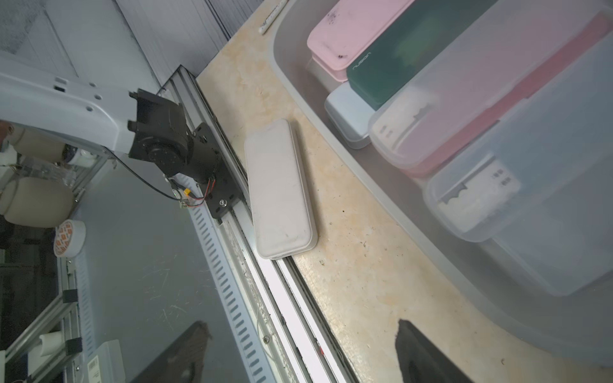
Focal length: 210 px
the pencil case at (281, 189) camera depth: 0.32 m.
distance from the pencil case at (281, 189) to the surface at (525, 363): 0.31 m.
sensor-to-surface at (135, 294) distance: 0.44 m.
